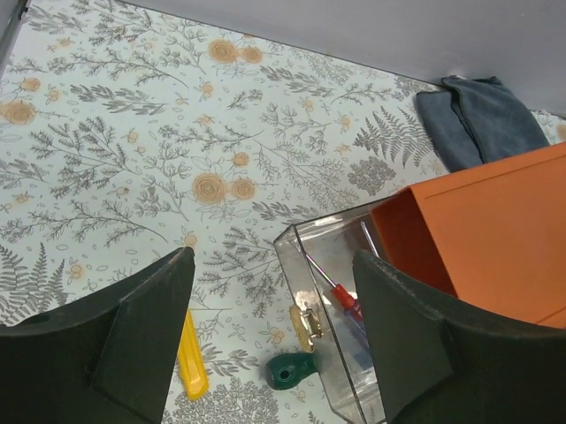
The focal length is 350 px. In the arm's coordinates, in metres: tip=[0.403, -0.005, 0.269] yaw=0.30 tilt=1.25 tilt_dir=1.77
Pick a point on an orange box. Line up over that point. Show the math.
Orange box: at (478, 233)
Spot straight below the gripper: (210, 308)
Error right in the picture ≈ 0.217 m
Error up in the picture ≈ 0.056 m
Picture right, in the arm's axes = (cos(yaw), sin(yaw)) = (cos(0.30), sin(0.30)) = (0.955, 0.296)
Picture up, in the arm's axes = (-sin(yaw), cos(yaw)) = (-0.296, 0.955)
Move = error right × picture right + error up × picture up = 0.217 × (0.955, 0.296) + 0.056 × (-0.296, 0.955) = (0.191, 0.118) m
Goal = tip + move = (0.403, -0.005) + (0.191, 0.118) = (0.594, 0.113) m
Distance to move = √(0.191² + 0.118²) = 0.225 m
Already lined up (within 0.02 m)? 0.225 ≥ 0.02, so no
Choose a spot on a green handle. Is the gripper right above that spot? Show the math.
Green handle: at (287, 368)
Spot straight below the gripper: (210, 308)
Error right in the picture ≈ 0.076 m
Error up in the picture ≈ -0.059 m
Picture right, in the arm's axes = (cos(yaw), sin(yaw)) = (cos(0.30), sin(0.30)) = (0.955, 0.296)
Picture up, in the arm's axes = (-sin(yaw), cos(yaw)) = (-0.296, 0.955)
Move = error right × picture right + error up × picture up = 0.076 × (0.955, 0.296) + (-0.059) × (-0.296, 0.955) = (0.090, -0.034) m
Goal = tip + move = (0.403, -0.005) + (0.090, -0.034) = (0.493, -0.039) m
Distance to move = √(0.090² + (-0.034)²) = 0.096 m
Lined up (within 0.02 m)? 0.096 ≥ 0.02, so no
